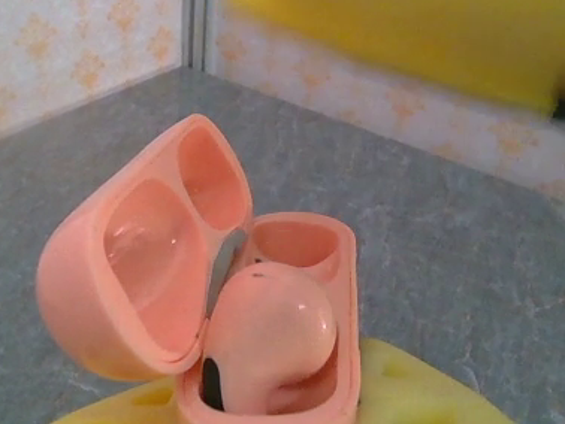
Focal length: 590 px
The range from the camera to the pink earbud at (269,327) is 6.5 centimetres.
From the viewpoint of this photo, the point at (477,324) is 50.0 centimetres away.
The estimated distance from the pink earbud at (269,327) to the point at (477,324) is 47.1 centimetres.
